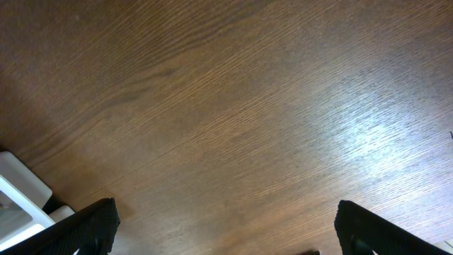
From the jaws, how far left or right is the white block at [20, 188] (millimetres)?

left by 253 millimetres

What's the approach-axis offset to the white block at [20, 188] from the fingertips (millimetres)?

151 millimetres

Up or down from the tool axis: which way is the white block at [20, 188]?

down

